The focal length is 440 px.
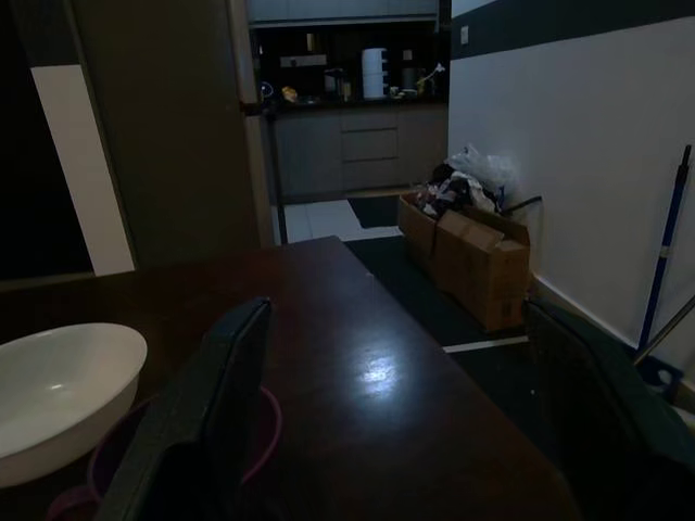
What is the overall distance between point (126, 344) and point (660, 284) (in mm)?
1304

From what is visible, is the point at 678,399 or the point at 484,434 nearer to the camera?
the point at 484,434

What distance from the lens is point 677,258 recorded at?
113.7 centimetres

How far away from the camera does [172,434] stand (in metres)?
0.065

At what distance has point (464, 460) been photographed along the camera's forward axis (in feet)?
0.932

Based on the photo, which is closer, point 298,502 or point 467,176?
point 298,502

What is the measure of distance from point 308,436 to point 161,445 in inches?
10.59

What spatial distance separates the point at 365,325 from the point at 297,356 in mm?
82

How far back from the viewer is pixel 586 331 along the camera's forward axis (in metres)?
0.085

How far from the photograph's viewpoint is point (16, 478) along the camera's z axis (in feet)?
0.851

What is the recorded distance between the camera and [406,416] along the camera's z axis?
1.070ft

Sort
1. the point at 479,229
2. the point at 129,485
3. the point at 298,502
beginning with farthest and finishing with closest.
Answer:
the point at 479,229, the point at 298,502, the point at 129,485

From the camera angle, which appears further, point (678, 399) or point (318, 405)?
point (678, 399)

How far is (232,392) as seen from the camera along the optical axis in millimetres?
77

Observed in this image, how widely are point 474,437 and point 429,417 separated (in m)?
0.035

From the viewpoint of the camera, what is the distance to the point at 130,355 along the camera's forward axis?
0.356 m

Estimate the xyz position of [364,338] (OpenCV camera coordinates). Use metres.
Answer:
(0.015, 0.081, 0.430)

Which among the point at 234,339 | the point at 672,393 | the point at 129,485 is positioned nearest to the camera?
the point at 129,485

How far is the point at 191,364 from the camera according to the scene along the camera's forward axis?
0.254ft

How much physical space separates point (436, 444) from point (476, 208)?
4.742 feet

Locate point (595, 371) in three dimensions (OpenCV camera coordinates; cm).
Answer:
(4.3, 2.0, 7.6)

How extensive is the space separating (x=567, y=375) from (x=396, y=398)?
275mm

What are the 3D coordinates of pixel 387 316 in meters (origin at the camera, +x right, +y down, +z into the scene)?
(0.040, 0.065, 0.466)
